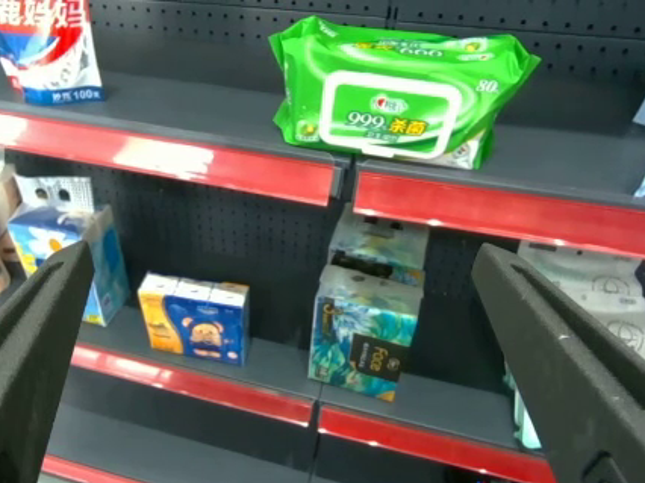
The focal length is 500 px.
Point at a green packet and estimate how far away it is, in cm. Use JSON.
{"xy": [398, 93], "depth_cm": 42.2}
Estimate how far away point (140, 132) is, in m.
0.513
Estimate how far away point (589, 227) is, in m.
0.438
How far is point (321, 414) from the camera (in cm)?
73.2
